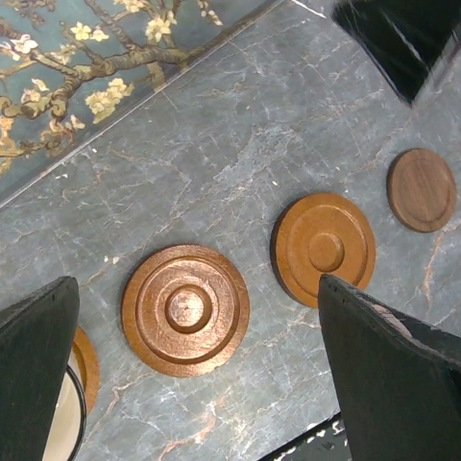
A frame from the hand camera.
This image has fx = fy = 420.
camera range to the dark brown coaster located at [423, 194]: 435mm.
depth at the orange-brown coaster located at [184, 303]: 346mm.
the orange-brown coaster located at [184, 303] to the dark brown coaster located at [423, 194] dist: 280mm.
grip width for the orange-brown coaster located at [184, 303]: 108mm.
